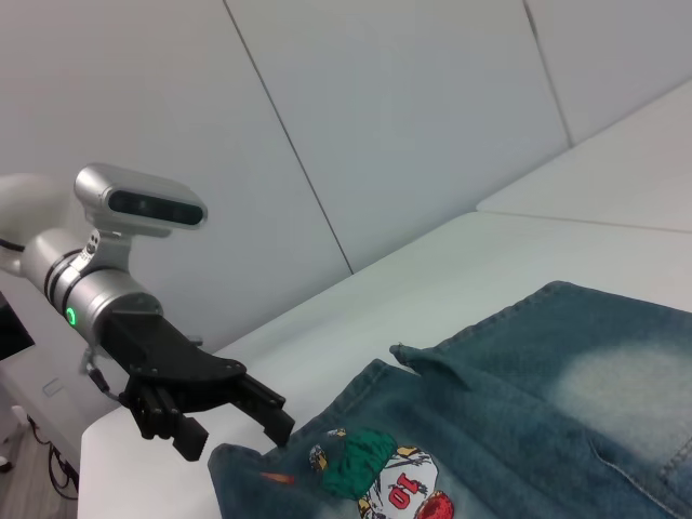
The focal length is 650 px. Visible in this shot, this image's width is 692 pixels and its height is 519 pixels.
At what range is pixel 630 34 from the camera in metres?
1.00

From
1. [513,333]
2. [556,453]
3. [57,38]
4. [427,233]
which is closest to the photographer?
[556,453]

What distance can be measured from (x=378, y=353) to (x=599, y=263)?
0.23 meters

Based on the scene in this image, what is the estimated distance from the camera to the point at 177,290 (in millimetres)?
856

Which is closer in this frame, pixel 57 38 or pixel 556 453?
pixel 556 453

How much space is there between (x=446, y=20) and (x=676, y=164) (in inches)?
14.05

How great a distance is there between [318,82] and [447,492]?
0.60 m

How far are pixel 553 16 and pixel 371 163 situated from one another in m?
0.34

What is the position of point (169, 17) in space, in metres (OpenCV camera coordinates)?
(-0.217, -0.290, 0.784)

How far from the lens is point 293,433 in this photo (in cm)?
57.6

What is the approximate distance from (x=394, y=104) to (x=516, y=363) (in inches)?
19.24

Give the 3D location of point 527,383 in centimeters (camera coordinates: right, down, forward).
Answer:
(13.0, 9.0, 48.8)

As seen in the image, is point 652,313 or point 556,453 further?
point 652,313

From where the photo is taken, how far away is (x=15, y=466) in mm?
3059

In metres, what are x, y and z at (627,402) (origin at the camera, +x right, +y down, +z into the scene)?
(0.175, 0.090, 0.421)

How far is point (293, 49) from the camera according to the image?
2.760ft

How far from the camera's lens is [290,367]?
2.339 ft

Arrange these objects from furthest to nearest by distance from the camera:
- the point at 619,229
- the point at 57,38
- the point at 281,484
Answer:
the point at 57,38 > the point at 619,229 > the point at 281,484

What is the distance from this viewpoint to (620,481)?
13.37 inches

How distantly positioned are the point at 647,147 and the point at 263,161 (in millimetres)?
497

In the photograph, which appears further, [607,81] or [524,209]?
[607,81]

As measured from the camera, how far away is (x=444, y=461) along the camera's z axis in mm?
437

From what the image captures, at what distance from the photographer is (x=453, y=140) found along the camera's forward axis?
0.94m
